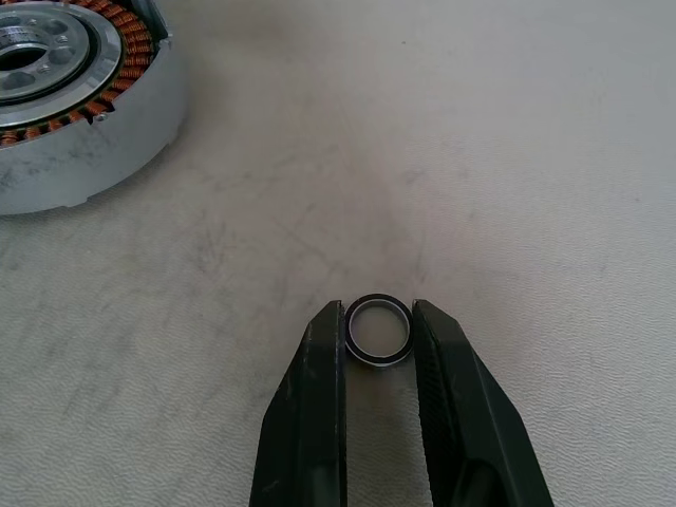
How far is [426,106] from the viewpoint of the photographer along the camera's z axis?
153 mm

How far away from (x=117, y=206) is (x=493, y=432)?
4.51 inches

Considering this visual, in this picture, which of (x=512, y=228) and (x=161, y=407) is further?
(x=512, y=228)

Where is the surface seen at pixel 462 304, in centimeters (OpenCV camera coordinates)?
(3.5, 1.4, 11.2)

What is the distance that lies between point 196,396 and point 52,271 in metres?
0.055

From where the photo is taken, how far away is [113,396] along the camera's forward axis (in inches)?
3.71

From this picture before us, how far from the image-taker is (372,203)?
0.129 meters

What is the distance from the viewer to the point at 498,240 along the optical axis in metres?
0.124

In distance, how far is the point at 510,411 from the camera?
6.8 cm

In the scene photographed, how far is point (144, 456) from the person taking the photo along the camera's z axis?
8.8cm

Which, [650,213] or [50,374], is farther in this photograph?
[650,213]

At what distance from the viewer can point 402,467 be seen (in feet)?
0.294

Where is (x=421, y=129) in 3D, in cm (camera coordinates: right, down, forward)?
(3.2, -4.4, 14.7)

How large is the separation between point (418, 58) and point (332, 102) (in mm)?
46

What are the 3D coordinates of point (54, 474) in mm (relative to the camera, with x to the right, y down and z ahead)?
(-57, 46, 85)

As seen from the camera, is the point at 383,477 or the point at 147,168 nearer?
the point at 383,477

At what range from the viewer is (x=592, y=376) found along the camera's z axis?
0.103m

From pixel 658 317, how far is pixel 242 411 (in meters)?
0.111

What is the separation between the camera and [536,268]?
0.389 ft

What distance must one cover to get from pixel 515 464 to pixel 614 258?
0.087m

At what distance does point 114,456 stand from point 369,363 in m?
0.059
